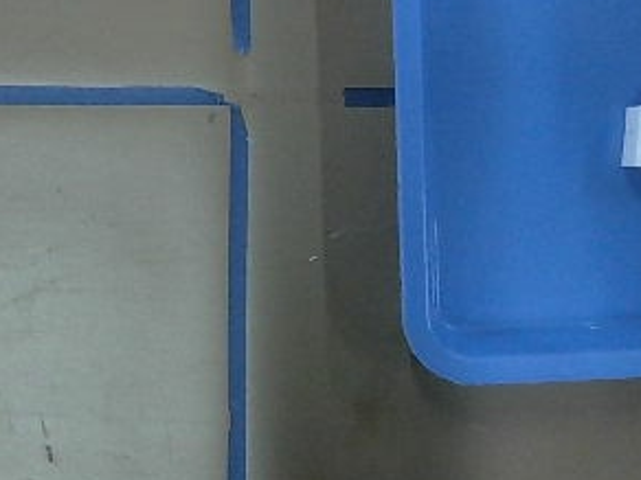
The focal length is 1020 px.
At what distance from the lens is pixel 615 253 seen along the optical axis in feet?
1.856

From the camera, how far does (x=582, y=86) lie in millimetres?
555

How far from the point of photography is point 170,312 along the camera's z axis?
0.547m

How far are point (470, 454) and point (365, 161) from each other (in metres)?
0.172

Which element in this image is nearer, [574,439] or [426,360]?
[426,360]

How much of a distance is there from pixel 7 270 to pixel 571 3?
0.335 m

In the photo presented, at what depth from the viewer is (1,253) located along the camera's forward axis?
0.536m

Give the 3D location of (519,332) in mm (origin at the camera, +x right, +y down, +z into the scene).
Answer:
(108, 50, 564)

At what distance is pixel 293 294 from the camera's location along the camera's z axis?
0.552m

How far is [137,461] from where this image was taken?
1.813ft

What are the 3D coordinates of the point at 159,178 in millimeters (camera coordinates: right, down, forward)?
(-87, -33, 540)

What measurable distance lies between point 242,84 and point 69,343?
168 millimetres

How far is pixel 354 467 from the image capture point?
56.4cm

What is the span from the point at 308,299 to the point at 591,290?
0.507 ft

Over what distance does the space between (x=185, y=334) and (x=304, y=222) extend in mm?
88

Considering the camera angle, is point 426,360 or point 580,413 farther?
point 580,413

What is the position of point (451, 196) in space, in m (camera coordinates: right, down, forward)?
(0.070, -0.024, 0.554)

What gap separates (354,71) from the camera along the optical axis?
21.42 inches

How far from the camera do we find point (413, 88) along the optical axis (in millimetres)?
515

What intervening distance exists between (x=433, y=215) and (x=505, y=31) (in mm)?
106
